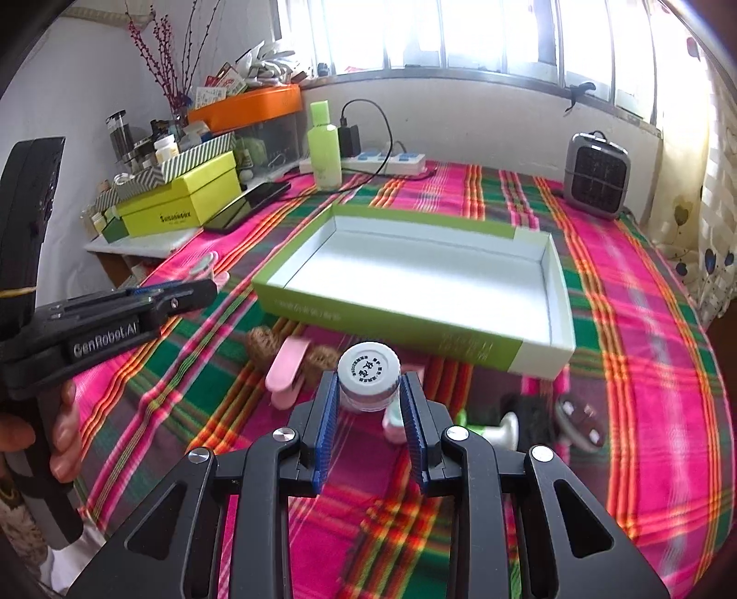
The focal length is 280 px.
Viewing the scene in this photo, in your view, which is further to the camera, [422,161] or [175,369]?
[422,161]

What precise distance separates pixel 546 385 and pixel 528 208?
0.30m

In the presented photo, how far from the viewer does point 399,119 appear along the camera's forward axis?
0.57 metres

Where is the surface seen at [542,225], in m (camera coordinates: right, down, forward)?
(0.235, -0.112, 0.313)

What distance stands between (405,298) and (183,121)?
85.2 centimetres

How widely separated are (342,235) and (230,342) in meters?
0.17

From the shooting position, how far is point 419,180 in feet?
1.47

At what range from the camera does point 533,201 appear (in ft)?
1.23

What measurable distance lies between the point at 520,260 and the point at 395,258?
130 mm

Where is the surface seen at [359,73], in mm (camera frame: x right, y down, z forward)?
(-17, -574, 513)

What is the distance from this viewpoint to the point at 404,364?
190 mm

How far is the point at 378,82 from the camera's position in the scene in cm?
51.7

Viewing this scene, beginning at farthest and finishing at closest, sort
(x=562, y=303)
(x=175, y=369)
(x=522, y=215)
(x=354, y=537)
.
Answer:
(x=522, y=215) > (x=175, y=369) > (x=562, y=303) > (x=354, y=537)

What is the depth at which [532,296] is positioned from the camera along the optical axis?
22.1 cm

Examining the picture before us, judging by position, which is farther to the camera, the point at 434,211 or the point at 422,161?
the point at 422,161

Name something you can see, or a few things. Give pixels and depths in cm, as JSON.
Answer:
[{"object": "white-capped jar", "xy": [368, 376], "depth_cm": 11.5}]

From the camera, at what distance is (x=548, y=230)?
30.4 cm

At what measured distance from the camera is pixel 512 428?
0.12 meters
